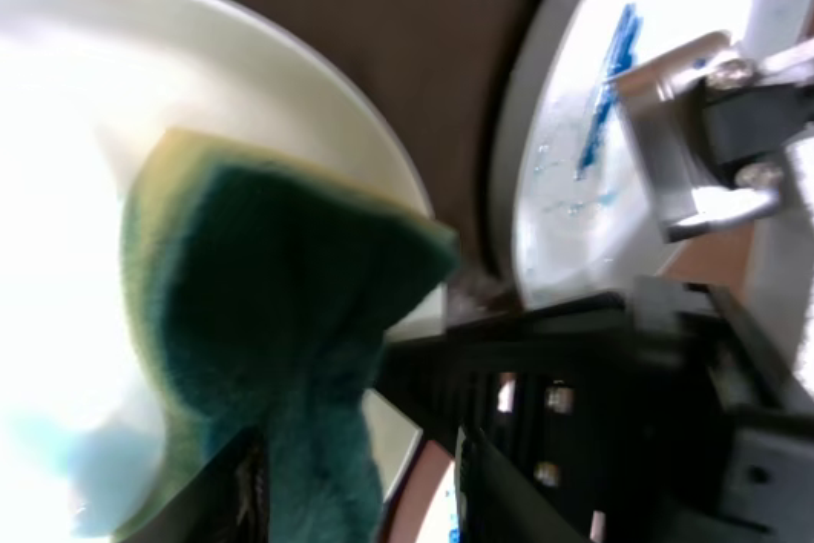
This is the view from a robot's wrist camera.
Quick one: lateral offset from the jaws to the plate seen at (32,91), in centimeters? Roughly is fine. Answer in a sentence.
Relative to the jaws, the side-to-side position of the plate seen at (32,91) is 6 centimeters left.
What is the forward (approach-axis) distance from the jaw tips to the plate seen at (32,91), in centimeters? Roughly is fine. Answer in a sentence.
Counting only the direction the gripper points, the plate seen at (32,91) is ahead of the jaw tips by 2 centimeters.
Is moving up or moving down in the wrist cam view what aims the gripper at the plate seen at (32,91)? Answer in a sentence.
To aim directly at the plate seen at (32,91), the end effector must shift, in its own camera frame, up.
